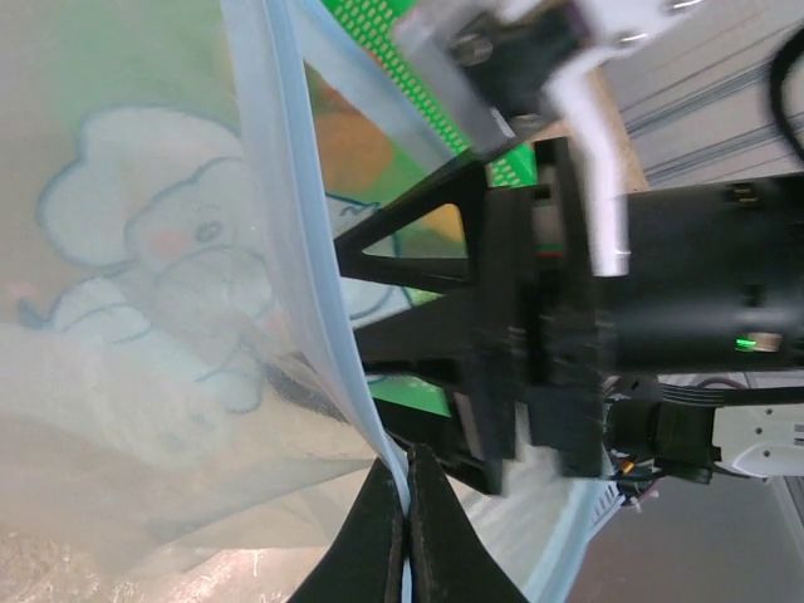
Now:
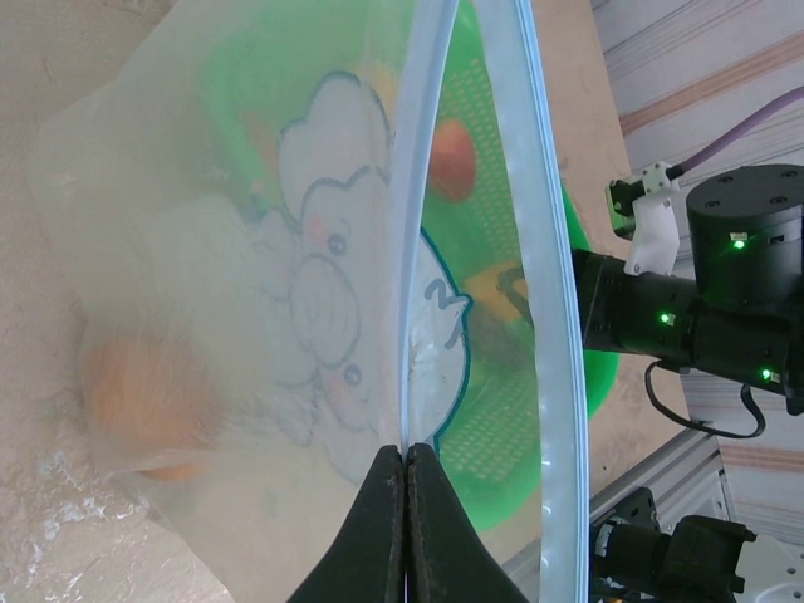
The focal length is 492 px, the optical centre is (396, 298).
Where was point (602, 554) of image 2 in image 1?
[603, 431]
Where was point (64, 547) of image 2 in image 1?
[88, 535]
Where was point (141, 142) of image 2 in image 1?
[35, 165]
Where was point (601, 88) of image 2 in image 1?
out of view
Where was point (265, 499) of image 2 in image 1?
[256, 458]
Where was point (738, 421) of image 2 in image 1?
hidden
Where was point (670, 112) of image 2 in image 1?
out of view
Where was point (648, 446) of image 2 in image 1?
hidden
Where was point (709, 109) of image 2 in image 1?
out of view
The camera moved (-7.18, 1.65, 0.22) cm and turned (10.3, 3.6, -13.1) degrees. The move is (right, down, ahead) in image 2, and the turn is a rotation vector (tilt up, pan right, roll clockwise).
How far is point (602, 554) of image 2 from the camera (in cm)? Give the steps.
Match in image 1: (603, 431)
Lens distortion: small
With the camera's turn undone = (603, 431) rotated by (-10.3, -3.6, 13.1) degrees = (534, 571)
Parallax in x = 534 − 602 = -68 px
Pixels from centre = 534 − 396 = 138 px
Depth = (focal length × move right − pixels from centre × move ahead) ÷ parallax = (492 × (-7.18) − 138 × 0.22) ÷ (-68) = (-3532.56 − 30.36) ÷ (-68) = -3562.92 ÷ (-68) = 52.4 cm
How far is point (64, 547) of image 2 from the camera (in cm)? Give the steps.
Match in image 1: (88, 535)
Lens distortion: small
With the camera's turn undone = (88, 535) rotated by (-10.3, -3.6, 13.1) degrees = (-56, 574)
Parallax in x = -56 − 64 = -120 px
Pixels from centre = -56 − 396 = -452 px
Depth = (focal length × move right − pixels from centre × move ahead) ÷ parallax = (492 × (-7.18) − (-452) × 0.22) ÷ (-120) = (-3532.56 − (-99.44)) ÷ (-120) = -3433.12 ÷ (-120) = 28.6 cm
